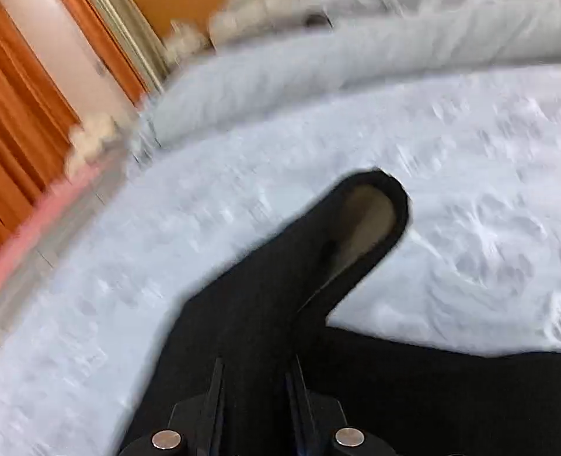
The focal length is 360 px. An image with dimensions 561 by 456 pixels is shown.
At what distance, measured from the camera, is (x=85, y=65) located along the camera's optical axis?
1.899m

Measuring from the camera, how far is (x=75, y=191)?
1914mm

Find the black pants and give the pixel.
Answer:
[284,285]

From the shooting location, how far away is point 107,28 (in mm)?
1757

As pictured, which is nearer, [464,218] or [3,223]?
[464,218]

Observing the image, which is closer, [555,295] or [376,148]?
[555,295]

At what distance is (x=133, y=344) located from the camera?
437mm

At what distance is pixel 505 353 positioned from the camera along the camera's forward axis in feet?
0.723

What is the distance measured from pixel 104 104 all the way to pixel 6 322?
4.844 feet

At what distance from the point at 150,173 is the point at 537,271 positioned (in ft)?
3.671

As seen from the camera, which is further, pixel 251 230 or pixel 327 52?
pixel 327 52

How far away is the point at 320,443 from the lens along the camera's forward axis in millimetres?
70

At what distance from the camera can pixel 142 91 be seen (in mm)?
1948

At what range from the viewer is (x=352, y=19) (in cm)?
116.5

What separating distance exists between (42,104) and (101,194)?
96.7 centimetres

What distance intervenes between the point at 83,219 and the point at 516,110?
1.882 meters

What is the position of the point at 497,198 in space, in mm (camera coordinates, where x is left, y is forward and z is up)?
(-239, 351, 40)

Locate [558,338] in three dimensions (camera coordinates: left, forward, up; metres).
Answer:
(-0.212, 0.204, -0.072)
